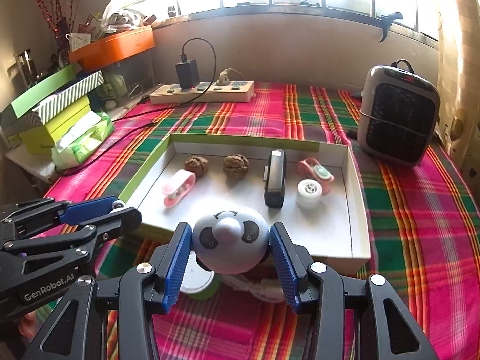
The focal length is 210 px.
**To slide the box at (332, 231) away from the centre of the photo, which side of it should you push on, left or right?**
Left

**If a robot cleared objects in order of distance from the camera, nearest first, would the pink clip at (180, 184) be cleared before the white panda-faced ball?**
No

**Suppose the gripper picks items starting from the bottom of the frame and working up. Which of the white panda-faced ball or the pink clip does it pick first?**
The white panda-faced ball

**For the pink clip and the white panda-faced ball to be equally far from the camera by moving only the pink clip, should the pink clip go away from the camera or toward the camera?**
Toward the camera

